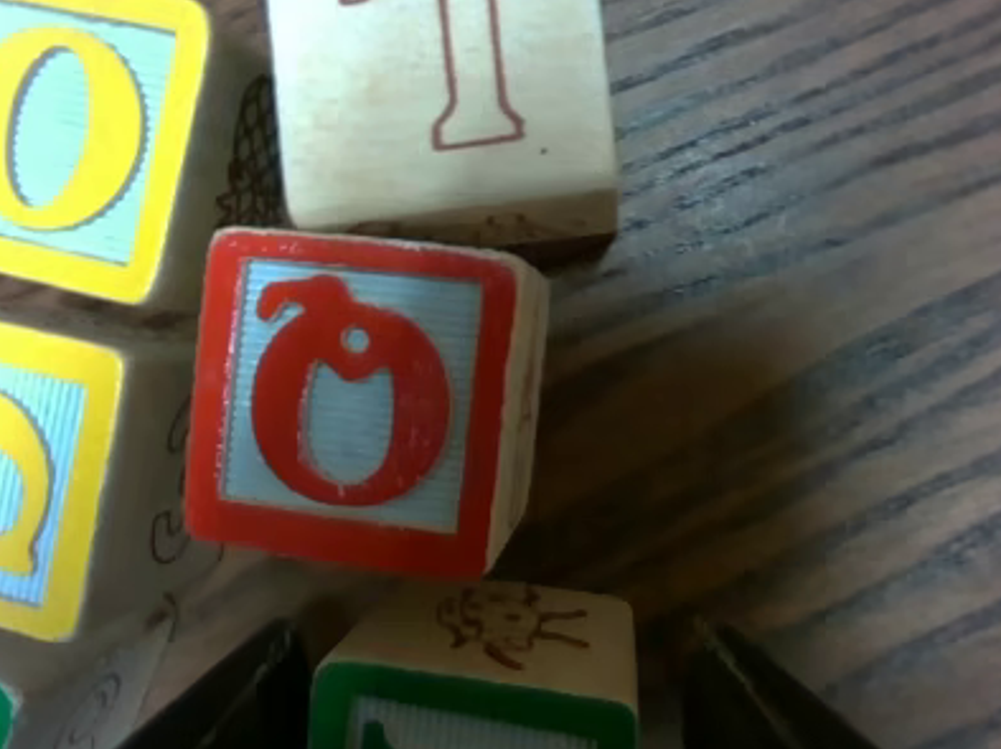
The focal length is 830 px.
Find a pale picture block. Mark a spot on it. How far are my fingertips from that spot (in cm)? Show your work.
Where the fingertips would meet: at (491, 667), depth ≈ 9.5 cm
Pale picture block: at (435, 3), depth ≈ 7.3 cm
Forward = object depth - fingertip depth = 7.3 - 9.5 = -2.2 cm
Right of the fingertips ≈ -0.5 cm
Down from the fingertips ≈ -6.7 cm
Total distance = √(forward² + right² + down²) = √((-2.2)² + (-0.5)² + (-6.7)²) = 7.1 cm
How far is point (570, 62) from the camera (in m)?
0.072
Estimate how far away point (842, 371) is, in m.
0.097
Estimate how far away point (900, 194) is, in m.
0.095
